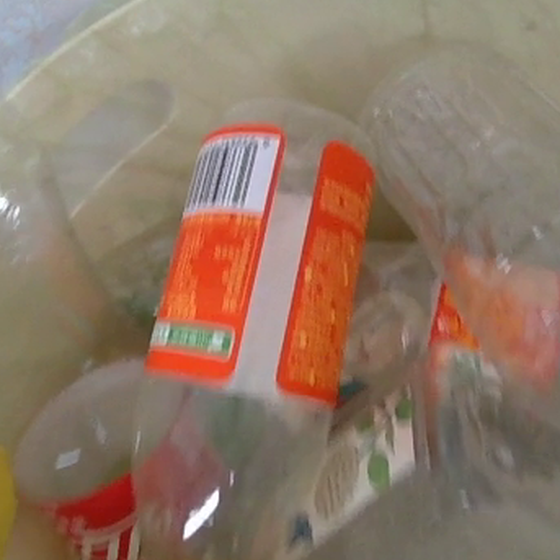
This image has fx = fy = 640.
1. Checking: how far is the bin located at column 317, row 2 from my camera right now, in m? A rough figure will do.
0.23 meters
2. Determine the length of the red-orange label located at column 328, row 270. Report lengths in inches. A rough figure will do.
3 inches
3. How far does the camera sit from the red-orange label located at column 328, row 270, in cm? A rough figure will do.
18 centimeters
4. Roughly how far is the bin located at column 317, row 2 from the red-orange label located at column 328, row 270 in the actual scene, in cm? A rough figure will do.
11 centimeters
